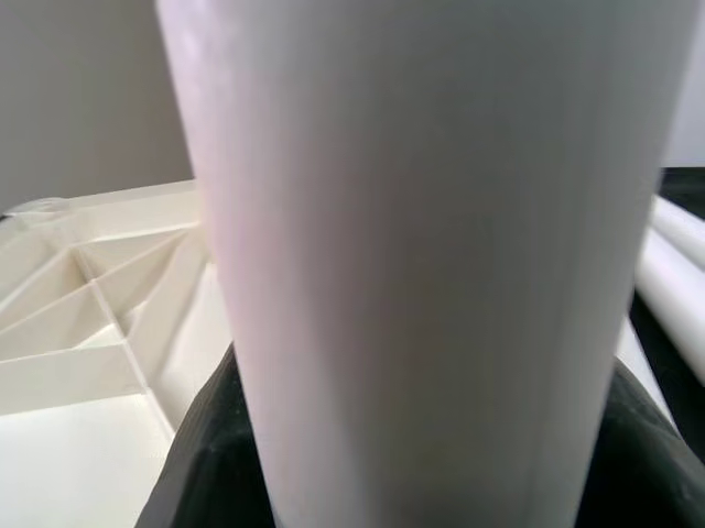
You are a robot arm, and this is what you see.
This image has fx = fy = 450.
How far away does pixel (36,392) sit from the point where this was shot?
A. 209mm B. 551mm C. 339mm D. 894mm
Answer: A. 209mm
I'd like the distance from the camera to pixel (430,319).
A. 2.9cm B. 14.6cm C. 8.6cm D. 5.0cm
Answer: D. 5.0cm
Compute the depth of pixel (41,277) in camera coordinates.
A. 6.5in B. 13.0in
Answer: B. 13.0in
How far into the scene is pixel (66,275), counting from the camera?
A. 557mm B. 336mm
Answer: B. 336mm
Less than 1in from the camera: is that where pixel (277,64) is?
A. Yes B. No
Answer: B. No
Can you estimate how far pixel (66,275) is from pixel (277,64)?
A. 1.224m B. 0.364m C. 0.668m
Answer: B. 0.364m
